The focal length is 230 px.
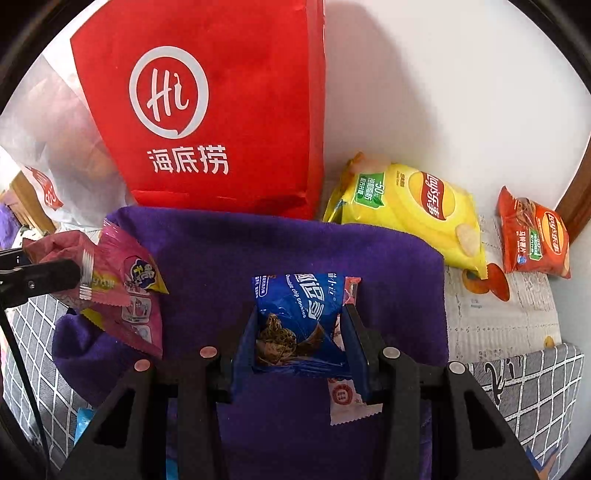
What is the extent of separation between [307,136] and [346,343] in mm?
126

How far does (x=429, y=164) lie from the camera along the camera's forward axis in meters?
0.24

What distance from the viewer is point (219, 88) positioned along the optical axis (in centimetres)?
11.6

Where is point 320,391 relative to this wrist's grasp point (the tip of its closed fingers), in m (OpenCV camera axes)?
(0.013, 0.062, 0.008)

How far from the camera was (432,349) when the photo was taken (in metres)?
0.12

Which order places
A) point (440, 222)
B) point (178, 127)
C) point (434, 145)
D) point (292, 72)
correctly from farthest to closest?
point (434, 145) > point (440, 222) > point (178, 127) > point (292, 72)

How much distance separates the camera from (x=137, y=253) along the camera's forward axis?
0.507 feet

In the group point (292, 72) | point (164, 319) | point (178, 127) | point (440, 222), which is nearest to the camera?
point (292, 72)

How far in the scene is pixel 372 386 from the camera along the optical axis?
0.208ft

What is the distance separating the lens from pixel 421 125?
0.21 metres

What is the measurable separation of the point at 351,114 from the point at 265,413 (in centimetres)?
29.3

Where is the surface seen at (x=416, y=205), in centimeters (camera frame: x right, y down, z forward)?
(11.4, -4.4, 20.1)

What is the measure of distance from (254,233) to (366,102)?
0.18 meters

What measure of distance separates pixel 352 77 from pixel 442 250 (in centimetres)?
19.9

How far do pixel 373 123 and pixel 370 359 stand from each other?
244 millimetres

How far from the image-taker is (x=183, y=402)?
50 mm

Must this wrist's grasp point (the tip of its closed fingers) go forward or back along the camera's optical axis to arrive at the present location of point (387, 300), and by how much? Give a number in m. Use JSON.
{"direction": "forward", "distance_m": 0.039}

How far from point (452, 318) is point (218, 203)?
248 mm

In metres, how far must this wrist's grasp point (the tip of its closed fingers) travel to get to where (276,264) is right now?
0.08

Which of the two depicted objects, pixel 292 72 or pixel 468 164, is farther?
pixel 468 164

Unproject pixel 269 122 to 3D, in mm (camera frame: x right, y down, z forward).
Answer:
(-20, -85, 133)

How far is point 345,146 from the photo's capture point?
252 millimetres

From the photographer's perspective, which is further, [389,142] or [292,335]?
[389,142]

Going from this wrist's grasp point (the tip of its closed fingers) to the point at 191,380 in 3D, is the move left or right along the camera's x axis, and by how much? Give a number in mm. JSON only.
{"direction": "left", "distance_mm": 36}

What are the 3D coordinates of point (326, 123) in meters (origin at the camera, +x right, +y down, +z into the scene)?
(0.031, -0.147, 0.233)

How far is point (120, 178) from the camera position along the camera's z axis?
0.725ft
